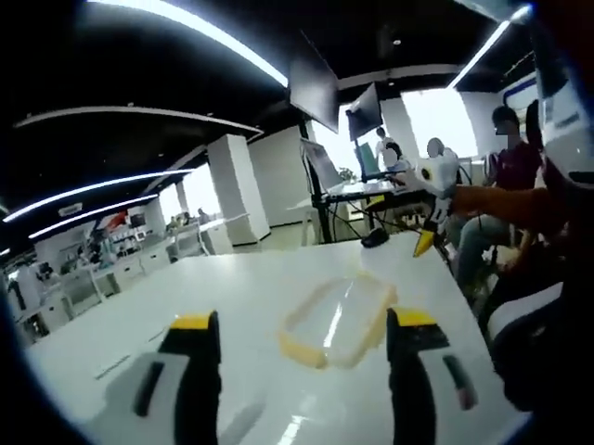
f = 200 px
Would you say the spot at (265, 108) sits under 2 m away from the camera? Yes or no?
no
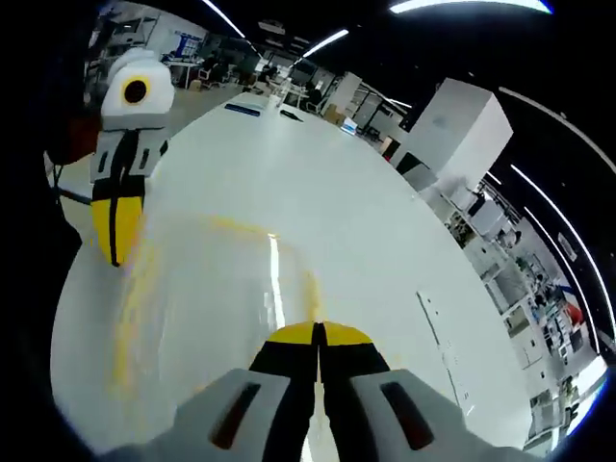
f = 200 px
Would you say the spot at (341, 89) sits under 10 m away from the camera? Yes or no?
yes
